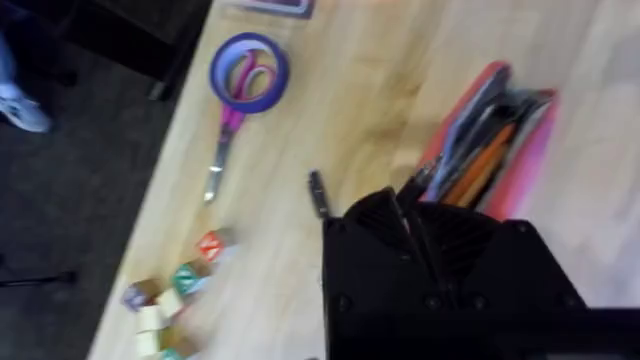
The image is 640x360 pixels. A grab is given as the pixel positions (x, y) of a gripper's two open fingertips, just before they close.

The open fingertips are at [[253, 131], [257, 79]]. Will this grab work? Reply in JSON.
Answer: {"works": true}

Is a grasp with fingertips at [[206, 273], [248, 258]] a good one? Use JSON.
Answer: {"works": false, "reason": "slips"}

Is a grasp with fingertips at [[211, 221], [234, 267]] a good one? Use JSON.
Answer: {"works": true}

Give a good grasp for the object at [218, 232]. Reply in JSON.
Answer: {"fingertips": [[209, 225], [231, 267]]}

